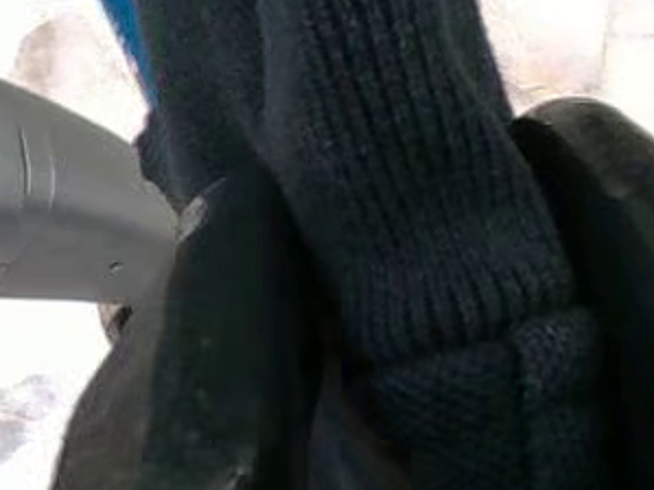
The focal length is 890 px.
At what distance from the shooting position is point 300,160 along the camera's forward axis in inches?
2.89

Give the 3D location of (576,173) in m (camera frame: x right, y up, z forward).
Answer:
(0.021, 0.006, 0.075)

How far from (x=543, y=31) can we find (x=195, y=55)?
3.182 ft

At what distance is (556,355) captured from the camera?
0.07 m

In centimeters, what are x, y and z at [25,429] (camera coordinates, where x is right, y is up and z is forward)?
(-30.9, -19.0, 90.6)

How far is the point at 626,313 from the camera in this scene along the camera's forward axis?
6.5 centimetres

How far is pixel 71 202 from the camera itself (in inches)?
14.36

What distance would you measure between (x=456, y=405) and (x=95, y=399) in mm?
27

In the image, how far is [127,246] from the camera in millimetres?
403

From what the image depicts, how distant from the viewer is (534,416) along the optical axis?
66 millimetres

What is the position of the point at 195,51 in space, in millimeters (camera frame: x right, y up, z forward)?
(-14, 20, 92)

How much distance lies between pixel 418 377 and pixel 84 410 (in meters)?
0.03

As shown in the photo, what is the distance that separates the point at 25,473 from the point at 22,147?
0.63 metres

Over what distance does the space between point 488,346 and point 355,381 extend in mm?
12

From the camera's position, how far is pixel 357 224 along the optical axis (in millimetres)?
72

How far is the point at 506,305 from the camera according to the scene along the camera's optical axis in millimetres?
68

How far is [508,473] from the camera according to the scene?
0.220 ft

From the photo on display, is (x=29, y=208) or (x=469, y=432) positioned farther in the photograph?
(x=29, y=208)
